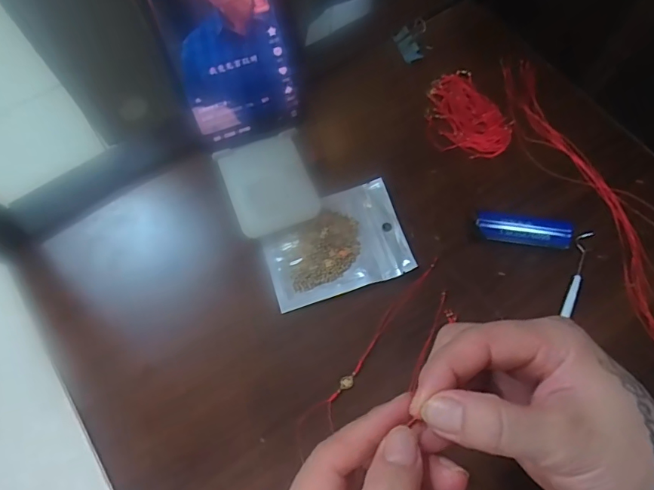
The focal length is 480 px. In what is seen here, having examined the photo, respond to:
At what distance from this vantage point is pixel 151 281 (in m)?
0.372

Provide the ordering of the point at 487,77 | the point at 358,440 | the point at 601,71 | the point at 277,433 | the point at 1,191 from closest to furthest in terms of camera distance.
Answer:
the point at 358,440, the point at 277,433, the point at 487,77, the point at 601,71, the point at 1,191

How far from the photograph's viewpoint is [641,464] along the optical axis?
18.6 centimetres

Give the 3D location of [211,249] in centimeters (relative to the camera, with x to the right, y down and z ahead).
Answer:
(-9.0, 0.4, 38.0)

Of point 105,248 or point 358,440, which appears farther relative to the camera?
point 105,248

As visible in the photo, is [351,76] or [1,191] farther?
[1,191]

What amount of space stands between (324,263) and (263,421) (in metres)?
0.121

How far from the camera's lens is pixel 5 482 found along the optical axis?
690 millimetres

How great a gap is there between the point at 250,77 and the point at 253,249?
127 mm

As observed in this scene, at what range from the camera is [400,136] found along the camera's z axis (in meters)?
0.418

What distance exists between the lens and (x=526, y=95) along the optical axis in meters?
0.424

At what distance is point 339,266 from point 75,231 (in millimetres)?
214

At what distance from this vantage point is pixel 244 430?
0.330 metres

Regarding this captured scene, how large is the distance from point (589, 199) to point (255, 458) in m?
0.321

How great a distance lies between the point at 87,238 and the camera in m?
0.388

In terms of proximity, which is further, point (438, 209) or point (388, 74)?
point (388, 74)

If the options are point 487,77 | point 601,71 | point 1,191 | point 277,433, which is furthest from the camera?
point 1,191

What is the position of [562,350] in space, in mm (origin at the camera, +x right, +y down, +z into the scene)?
(105, 47, 211)

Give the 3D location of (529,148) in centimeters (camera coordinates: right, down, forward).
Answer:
(17.2, -8.2, 40.4)

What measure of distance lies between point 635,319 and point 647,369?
36mm

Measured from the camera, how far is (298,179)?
392 mm

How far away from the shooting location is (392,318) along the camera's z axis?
1.151 feet

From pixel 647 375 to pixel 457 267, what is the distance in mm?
148
